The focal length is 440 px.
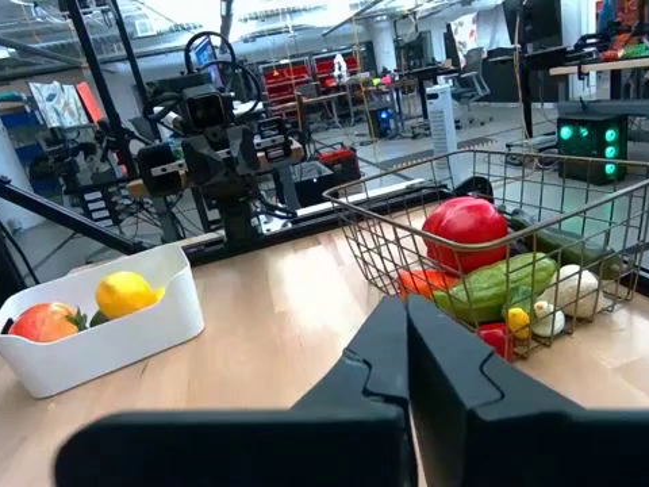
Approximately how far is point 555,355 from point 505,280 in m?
0.076

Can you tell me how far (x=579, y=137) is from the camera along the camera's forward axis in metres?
3.130

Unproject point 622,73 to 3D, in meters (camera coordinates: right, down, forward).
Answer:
(2.097, -1.196, 2.909)

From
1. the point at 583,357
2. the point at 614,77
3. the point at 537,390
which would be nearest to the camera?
the point at 537,390

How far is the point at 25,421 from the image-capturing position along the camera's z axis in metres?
0.434

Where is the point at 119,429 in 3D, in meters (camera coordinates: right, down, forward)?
(-0.016, 0.015, 0.036)

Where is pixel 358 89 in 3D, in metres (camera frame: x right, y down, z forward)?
(0.382, -1.664, 4.749)

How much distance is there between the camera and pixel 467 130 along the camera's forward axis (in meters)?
4.472

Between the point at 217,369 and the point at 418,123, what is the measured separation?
15.673 feet

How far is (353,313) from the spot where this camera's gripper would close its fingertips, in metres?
0.382

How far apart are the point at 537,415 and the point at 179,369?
46.1 cm

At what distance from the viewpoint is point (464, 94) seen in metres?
4.642

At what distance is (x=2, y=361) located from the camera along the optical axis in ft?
1.892

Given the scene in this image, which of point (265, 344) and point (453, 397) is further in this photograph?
point (265, 344)

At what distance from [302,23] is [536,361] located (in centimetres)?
479.2

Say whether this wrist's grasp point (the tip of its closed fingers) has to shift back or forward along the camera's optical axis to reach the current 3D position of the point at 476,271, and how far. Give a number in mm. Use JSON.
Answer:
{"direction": "forward", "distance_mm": 305}

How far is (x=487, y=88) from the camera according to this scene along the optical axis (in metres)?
4.406

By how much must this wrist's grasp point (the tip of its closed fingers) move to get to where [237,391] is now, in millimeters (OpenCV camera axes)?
(-96, 114, 292)

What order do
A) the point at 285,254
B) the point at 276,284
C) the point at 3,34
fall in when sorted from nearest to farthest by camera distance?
the point at 276,284 → the point at 285,254 → the point at 3,34

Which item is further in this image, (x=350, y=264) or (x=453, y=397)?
(x=350, y=264)

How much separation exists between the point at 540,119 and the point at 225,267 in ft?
13.719

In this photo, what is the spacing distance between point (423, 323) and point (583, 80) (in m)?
3.539

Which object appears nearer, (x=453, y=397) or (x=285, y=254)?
(x=453, y=397)

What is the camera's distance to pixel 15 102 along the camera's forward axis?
4.191 metres

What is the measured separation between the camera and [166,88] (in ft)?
2.004

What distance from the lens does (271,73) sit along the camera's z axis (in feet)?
14.790

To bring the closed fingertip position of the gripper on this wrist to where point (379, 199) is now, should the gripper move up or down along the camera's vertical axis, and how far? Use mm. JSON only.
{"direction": "up", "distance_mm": 102}
